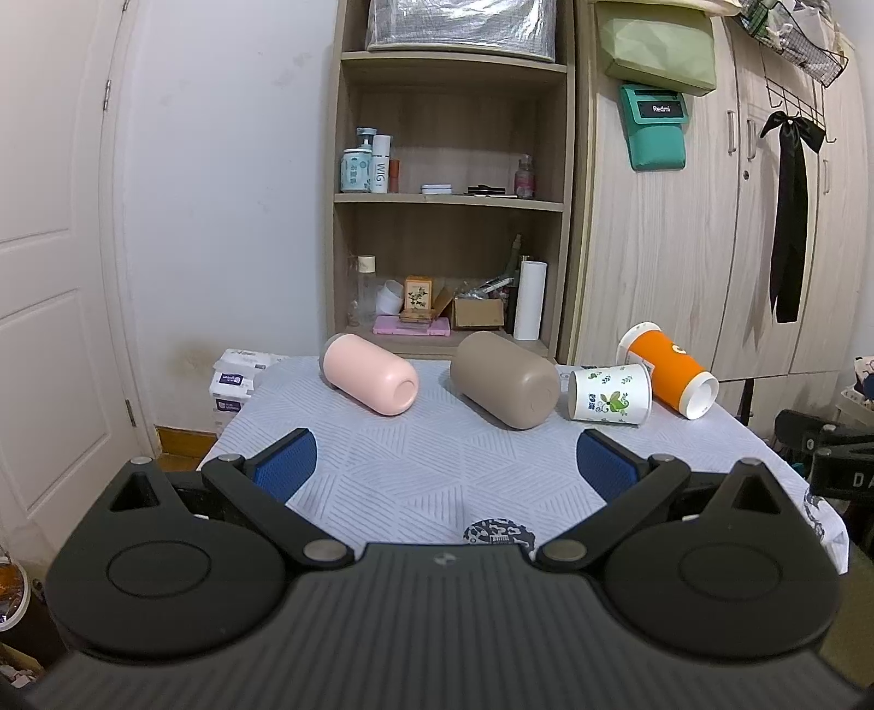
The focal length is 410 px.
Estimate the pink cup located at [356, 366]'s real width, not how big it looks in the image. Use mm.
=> around 59 millimeters
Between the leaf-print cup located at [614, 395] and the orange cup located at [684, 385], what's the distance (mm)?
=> around 112 millimeters
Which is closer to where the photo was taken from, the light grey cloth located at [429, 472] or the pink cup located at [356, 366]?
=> the light grey cloth
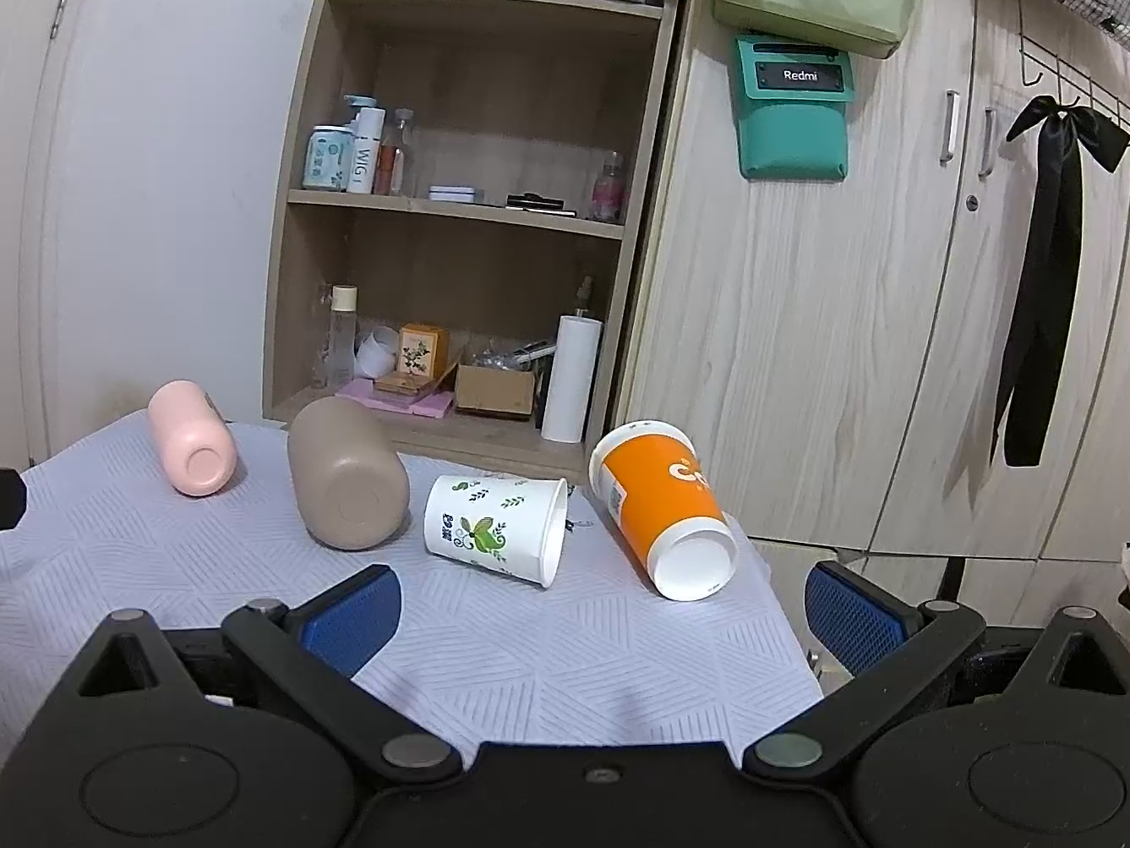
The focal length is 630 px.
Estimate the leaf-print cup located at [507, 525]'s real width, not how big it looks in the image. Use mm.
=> around 58 millimeters
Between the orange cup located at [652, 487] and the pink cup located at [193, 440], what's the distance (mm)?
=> around 332 millimeters
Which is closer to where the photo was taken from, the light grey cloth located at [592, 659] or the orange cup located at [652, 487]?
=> the light grey cloth
